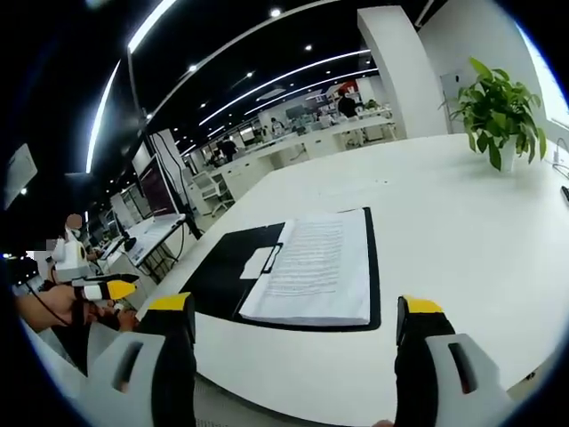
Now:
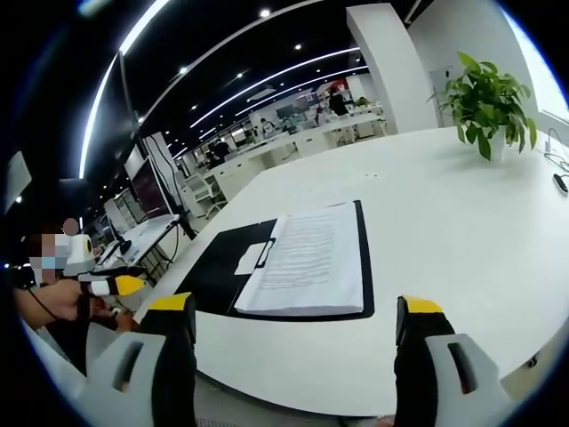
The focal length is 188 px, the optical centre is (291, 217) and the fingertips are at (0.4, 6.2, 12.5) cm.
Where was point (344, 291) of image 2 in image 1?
[352, 302]
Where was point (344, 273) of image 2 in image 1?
[352, 283]
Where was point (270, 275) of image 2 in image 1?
[277, 281]
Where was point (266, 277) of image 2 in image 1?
[272, 283]
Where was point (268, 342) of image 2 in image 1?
[271, 350]
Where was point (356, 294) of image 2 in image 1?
[364, 305]
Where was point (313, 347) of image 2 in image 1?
[317, 357]
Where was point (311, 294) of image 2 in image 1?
[318, 304]
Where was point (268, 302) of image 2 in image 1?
[275, 310]
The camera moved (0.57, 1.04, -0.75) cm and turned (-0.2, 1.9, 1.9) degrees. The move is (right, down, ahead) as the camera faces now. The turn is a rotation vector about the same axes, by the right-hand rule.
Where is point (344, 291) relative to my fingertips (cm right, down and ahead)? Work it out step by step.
Same point in image 1: (352, 302)
Lens distortion: too large to triangulate
Depth: about 24.8 cm
Right of the camera: about 7.6 cm
Down from the camera: about 10.7 cm
Offset = (right, down, depth) - fingertips = (7.6, 10.7, 24.8) - (0.4, 6.2, 12.5) = (7.2, 4.5, 12.3) cm
Would closing now pinch that exact spot? no
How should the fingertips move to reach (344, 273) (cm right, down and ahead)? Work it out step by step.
Same point in image 1: (352, 283)
Lens distortion: small
With the camera's turn undone = (352, 283) rotated by (0.2, -1.9, -1.9) degrees = (347, 280)
Shift in y = 280 - 273 = 7 px, too small to triangulate
Depth: about 27.8 cm
Right of the camera: about 8.3 cm
Down from the camera: about 8.9 cm
Offset = (right, down, depth) - fingertips = (8.3, 8.9, 27.8) - (0.4, 6.2, 12.5) = (7.9, 2.7, 15.3) cm
Would closing now pinch that exact spot? no
